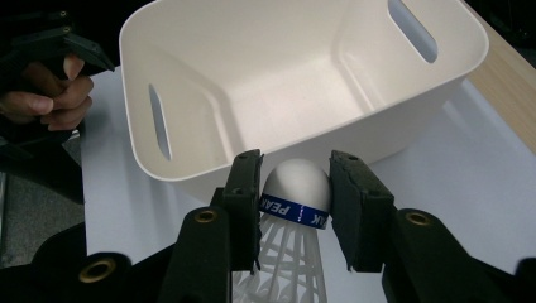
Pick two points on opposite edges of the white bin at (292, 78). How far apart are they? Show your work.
Physical size: about 24.1 cm
Edges: (125, 101), (444, 101)
Apparent size = 444 - 125 = 319 px
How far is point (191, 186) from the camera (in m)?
0.191
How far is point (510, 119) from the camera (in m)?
0.339
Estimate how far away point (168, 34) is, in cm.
27.5
